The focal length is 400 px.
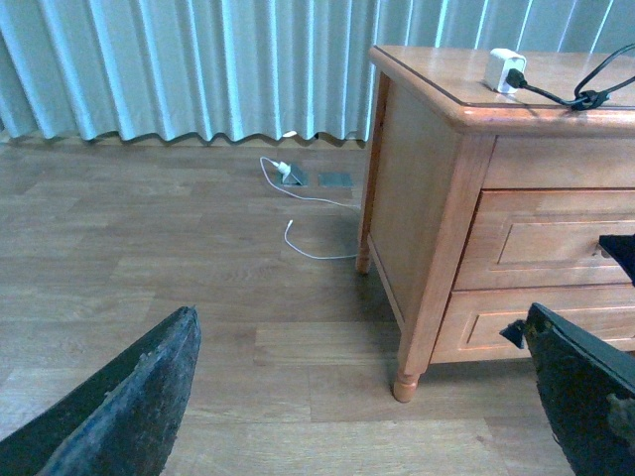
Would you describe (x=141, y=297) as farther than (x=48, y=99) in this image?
No

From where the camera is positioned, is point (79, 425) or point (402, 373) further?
point (402, 373)

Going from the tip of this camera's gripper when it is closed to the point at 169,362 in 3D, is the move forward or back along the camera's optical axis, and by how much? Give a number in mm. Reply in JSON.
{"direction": "back", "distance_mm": 19}

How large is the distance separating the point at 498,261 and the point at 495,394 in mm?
332

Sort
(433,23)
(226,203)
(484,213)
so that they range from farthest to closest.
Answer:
(433,23), (226,203), (484,213)

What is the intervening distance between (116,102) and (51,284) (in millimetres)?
906

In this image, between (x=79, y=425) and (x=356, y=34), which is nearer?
(x=79, y=425)

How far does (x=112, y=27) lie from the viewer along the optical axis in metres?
1.413

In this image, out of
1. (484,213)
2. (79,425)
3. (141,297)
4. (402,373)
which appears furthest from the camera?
(141,297)

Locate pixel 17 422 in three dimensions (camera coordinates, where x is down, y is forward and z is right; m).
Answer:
(0.291, 0.637, -0.487)

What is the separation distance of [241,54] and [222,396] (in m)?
1.284

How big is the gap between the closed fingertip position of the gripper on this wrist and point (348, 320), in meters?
0.768

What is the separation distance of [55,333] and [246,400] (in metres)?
0.435

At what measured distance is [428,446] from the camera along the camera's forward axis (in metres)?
0.622

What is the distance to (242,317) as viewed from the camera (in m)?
0.853

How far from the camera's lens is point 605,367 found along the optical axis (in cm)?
7.5

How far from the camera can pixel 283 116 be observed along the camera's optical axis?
1666 millimetres

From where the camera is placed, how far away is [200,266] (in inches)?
39.18

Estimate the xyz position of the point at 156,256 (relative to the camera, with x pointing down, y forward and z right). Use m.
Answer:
(0.033, 1.023, -0.418)

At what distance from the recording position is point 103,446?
65 mm

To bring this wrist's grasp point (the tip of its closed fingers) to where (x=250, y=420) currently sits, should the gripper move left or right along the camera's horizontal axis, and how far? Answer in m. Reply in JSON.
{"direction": "left", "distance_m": 0.119}

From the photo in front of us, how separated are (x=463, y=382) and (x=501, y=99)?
52.6 centimetres

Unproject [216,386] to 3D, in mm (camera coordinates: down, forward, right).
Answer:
(255, 706, -180)

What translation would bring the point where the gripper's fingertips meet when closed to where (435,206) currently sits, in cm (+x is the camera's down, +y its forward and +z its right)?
(-6.6, 37.2, 13.2)

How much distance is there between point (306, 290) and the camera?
93.4cm

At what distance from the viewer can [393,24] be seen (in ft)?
4.823

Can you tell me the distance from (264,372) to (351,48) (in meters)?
1.295
